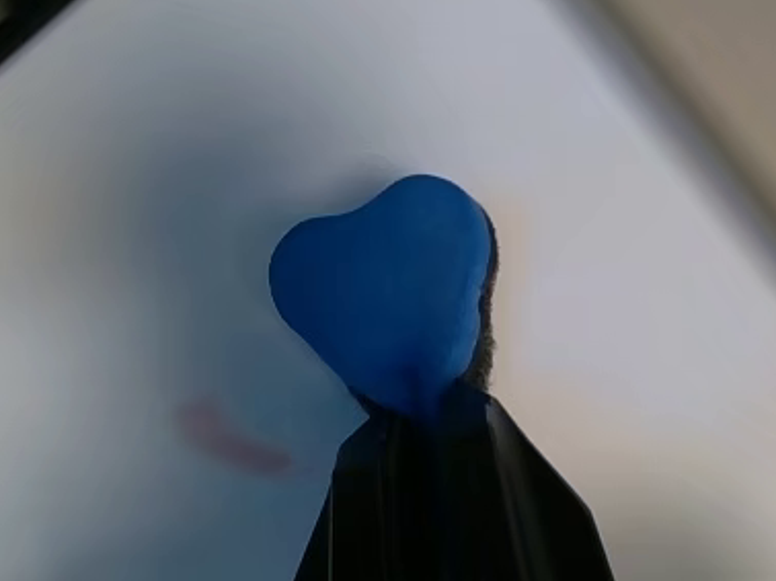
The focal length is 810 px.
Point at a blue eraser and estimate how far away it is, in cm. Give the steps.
Pixel: (380, 284)
Endpoints: (323, 360), (479, 205)
Size in the image = sqrt((479 - 323)^2 + (360 - 205)^2) = 220 px
True size: about 3.7 cm
Depth = focal length * true size / size in the image = 810 * 3.7 / 220 = 13.6 cm
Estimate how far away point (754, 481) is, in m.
0.171
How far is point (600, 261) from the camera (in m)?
0.180
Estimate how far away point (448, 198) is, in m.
0.140
